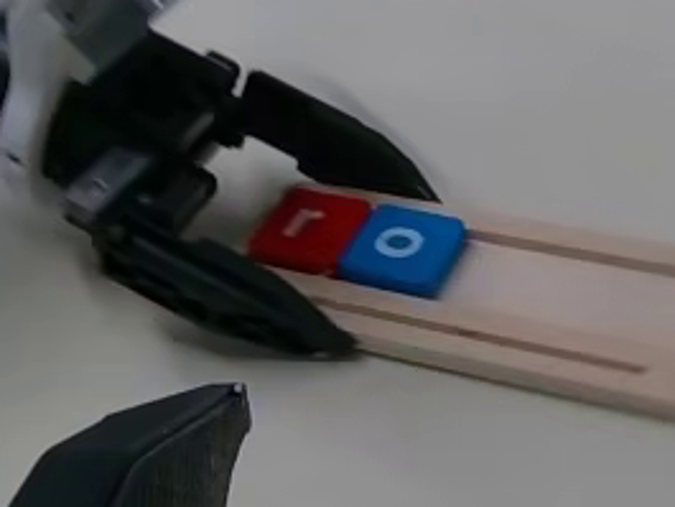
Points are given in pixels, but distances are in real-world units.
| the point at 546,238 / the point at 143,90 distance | 0.13m |
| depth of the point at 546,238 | 0.31m |
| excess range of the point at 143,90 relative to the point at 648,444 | 0.07m |
